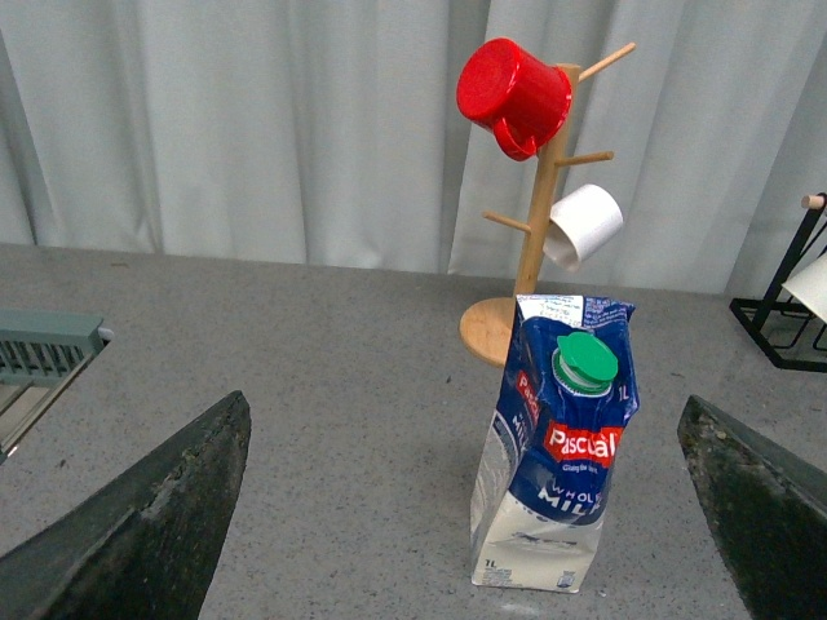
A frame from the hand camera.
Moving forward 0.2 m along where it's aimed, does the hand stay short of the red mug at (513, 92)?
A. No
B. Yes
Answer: B
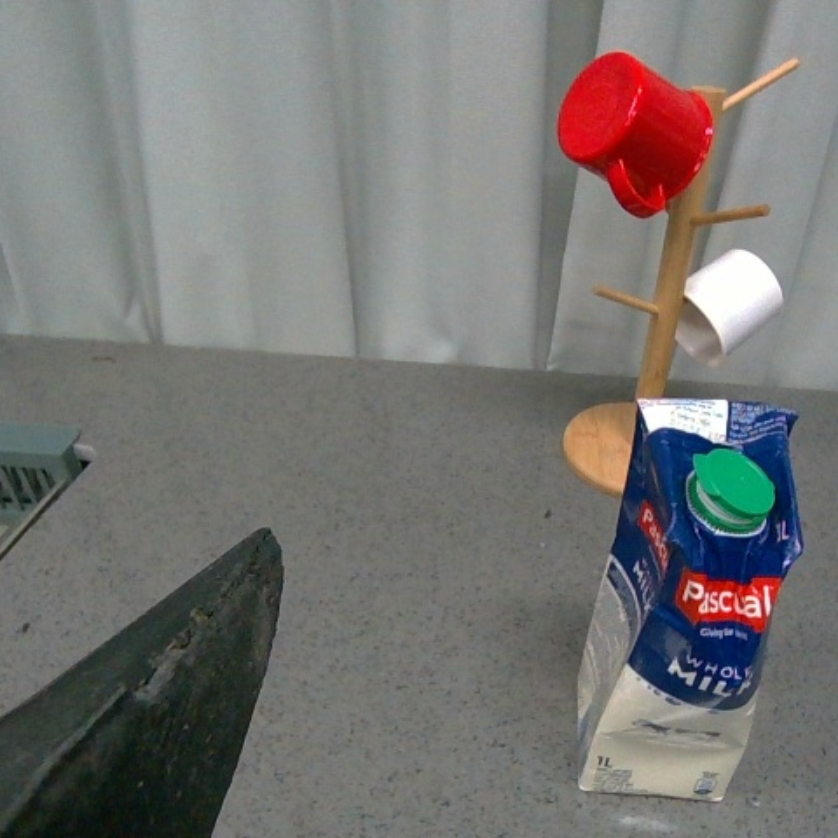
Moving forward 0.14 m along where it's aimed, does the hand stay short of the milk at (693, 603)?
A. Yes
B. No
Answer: B
